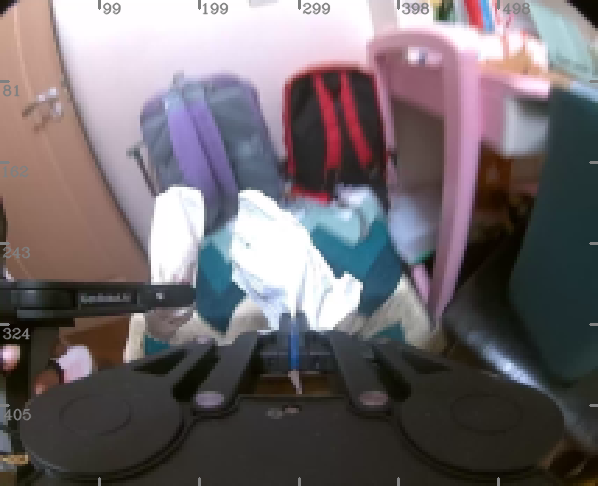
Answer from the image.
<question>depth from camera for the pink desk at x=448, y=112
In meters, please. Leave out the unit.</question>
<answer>0.309</answer>
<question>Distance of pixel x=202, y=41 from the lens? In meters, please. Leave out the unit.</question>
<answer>0.583</answer>
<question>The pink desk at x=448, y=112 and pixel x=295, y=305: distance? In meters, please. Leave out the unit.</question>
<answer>0.354</answer>
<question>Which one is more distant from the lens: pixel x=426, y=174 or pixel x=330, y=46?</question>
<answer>pixel x=426, y=174</answer>
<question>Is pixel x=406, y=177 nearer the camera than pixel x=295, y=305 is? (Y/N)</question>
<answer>N</answer>
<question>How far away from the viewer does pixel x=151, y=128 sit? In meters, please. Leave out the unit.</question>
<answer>0.558</answer>
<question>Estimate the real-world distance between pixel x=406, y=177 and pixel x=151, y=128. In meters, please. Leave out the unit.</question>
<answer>0.761</answer>
